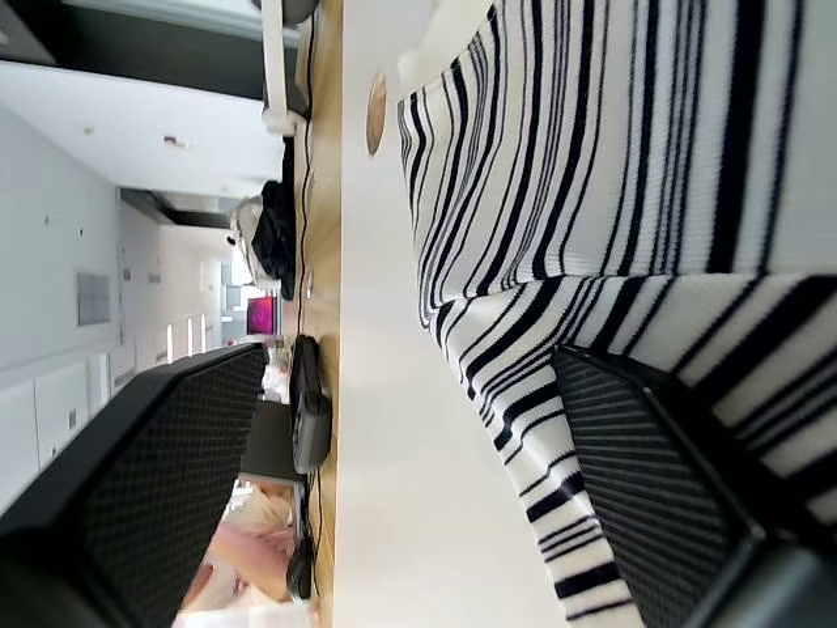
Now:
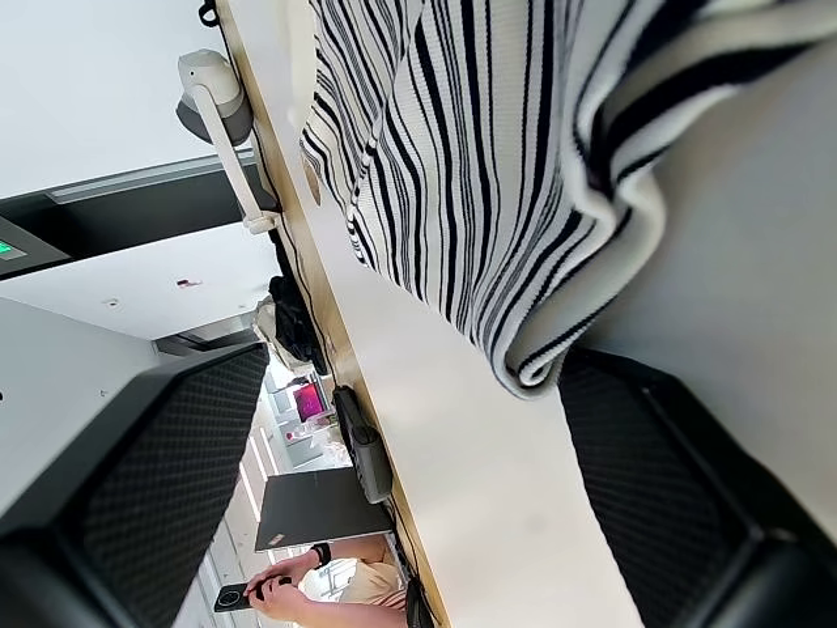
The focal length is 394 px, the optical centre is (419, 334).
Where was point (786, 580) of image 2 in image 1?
on the gripper
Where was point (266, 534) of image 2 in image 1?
hidden
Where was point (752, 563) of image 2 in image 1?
on the gripper
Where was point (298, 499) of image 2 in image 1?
hidden
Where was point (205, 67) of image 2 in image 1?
out of view
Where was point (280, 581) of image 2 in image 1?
hidden
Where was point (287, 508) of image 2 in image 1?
hidden
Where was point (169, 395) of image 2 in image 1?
on the gripper
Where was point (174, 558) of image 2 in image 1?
on the gripper
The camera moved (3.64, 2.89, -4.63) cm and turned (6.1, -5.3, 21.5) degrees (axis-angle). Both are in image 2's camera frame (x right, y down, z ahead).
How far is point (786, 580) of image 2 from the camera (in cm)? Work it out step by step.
Same point in image 1: it moves with the camera, so can't triangulate
Depth by eye ≈ 4.0 cm
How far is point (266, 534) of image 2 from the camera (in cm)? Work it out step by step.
Same point in image 1: hidden, so can't triangulate
Depth by eye ≈ 70.2 cm
